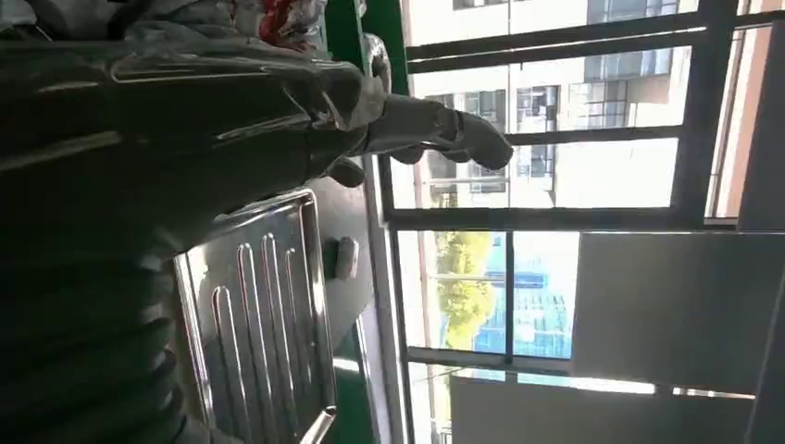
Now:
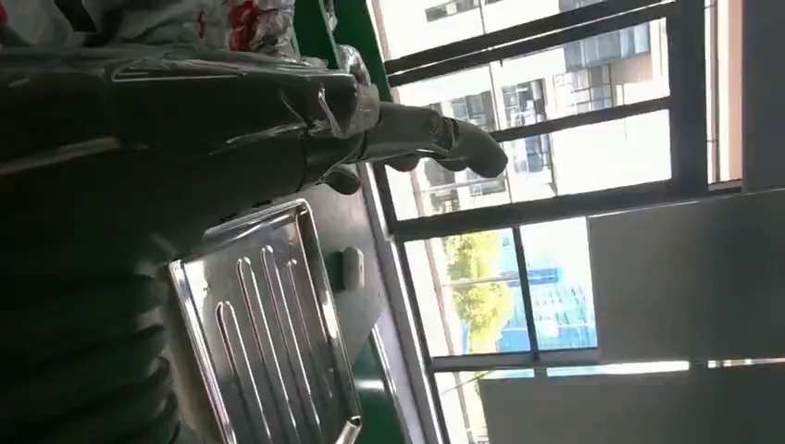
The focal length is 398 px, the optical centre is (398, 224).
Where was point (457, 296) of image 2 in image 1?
[441, 289]
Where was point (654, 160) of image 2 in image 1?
[655, 186]
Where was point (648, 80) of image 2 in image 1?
[663, 103]
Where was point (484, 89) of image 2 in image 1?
[500, 87]
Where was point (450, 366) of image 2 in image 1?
[424, 358]
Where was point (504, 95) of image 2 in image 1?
[518, 97]
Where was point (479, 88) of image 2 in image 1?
[494, 85]
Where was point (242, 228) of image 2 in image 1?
[248, 215]
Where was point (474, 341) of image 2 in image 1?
[451, 335]
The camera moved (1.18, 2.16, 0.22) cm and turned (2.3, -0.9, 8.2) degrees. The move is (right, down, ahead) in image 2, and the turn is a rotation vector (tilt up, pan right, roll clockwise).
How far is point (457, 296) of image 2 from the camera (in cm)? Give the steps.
Match in image 1: (441, 289)
Lens distortion: small
Without the rotation = (441, 289) rotated by (-2.3, 0.9, -8.2) degrees = (458, 298)
Parallax in y = 298 - 296 = 2 px, too small to triangulate
Depth by eye ≈ 243.6 cm
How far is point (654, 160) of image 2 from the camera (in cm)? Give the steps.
Match in image 1: (655, 186)
Lens distortion: small
Without the rotation = (655, 186) rotated by (-2.3, 0.9, -8.2) degrees = (656, 165)
Parallax in y = 165 - 160 = 5 px, too small to triangulate
Depth by eye ≈ 189.3 cm
